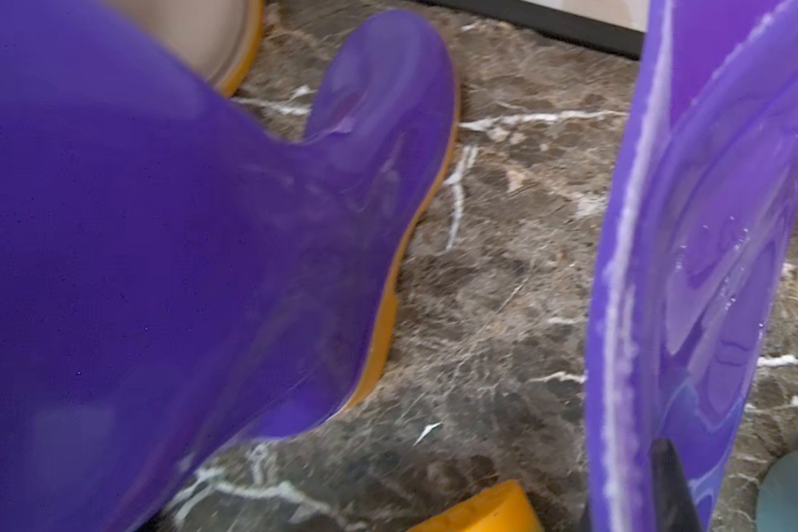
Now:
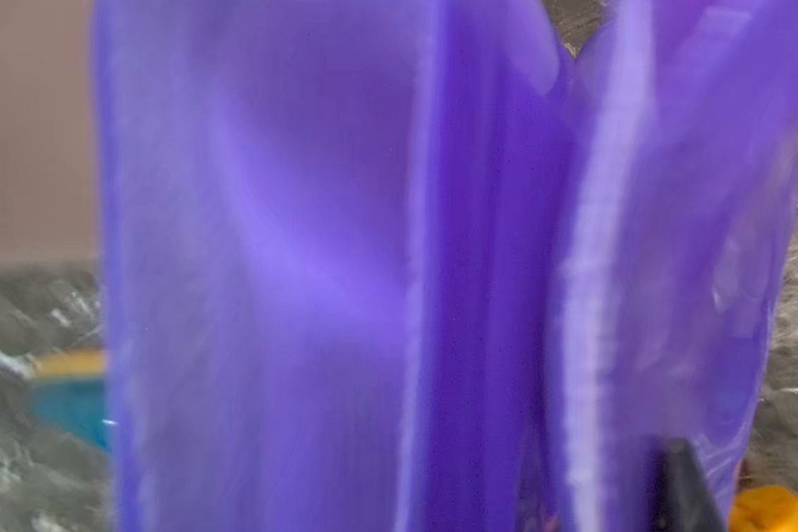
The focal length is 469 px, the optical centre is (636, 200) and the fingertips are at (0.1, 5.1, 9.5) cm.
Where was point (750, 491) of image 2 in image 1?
[487, 489]
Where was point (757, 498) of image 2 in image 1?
[484, 496]
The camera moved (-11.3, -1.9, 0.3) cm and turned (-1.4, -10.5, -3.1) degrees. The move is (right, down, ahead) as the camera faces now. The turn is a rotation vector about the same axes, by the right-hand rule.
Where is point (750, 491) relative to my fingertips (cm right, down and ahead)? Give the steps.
In image 1: (487, 489)
Lens distortion: small
Without the rotation = (487, 489) rotated by (1.4, 10.5, 3.1) degrees = (565, 456)
Shift in x = 565 − 750 = -185 px
Pixels from centre = 565 − 636 = -71 px
Depth = (focal length × move right − pixels from centre × move ahead) ÷ shift = (469 × (-11.3) − (-71) × 0.3) ÷ (-185) = (-5299.7 − (-21.3)) ÷ (-185) = -5278.4 ÷ (-185) = 28.5 cm
Right of the camera ≈ 6.9 cm
Down from the camera ≈ 16.5 cm
From the fingertips = (right, down, depth) − fingertips = (6.9, 16.5, 28.5) − (0.1, 5.1, 9.5) = (6.8, 11.4, 19.0) cm
Is that point where the fingertips would close? no
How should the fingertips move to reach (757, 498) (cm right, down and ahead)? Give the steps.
In image 1: (484, 496)
Lens distortion: small
Without the rotation = (484, 496) rotated by (1.4, 10.5, 3.1) degrees = (562, 462)
Shift in x = 562 − 757 = -195 px
Pixels from centre = 562 − 636 = -74 px
Depth = (focal length × move right − pixels from centre × move ahead) ÷ shift = (469 × (-11.3) − (-74) × 0.3) ÷ (-195) = (-5299.7 − (-22.2)) ÷ (-195) = -5277.5 ÷ (-195) = 27.1 cm
Right of the camera ≈ 6.9 cm
Down from the camera ≈ 16.0 cm
From the fingertips = (right, down, depth) − fingertips = (6.9, 16.0, 27.1) − (0.1, 5.1, 9.5) = (6.8, 10.9, 17.6) cm
Is that point where the fingertips would close? no
